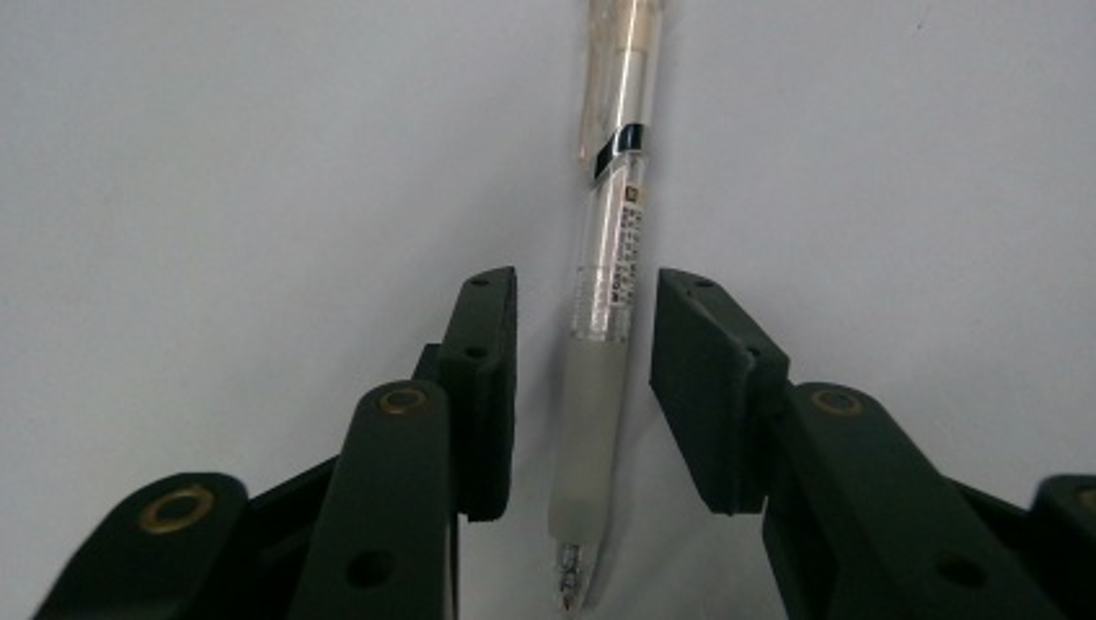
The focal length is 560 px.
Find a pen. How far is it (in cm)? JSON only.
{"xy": [572, 505], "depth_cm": 10.8}
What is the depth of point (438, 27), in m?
0.130
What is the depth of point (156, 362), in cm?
13.6
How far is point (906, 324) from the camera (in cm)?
10.6
